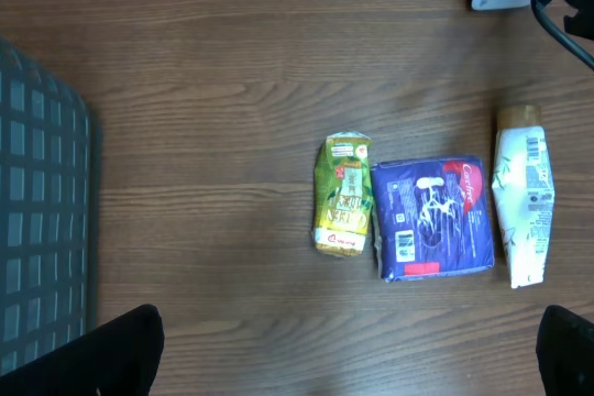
the purple pack distance from fingertips: 29.8 cm
the white tube located at column 521, row 183 left/right from fingers: 20.8 cm to the right
the white tube located at column 521, row 183 range from camera: 41.2 cm
jaw tips to the grey gridded basket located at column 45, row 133 forward along the gripper's pointing direction: 25.0 cm
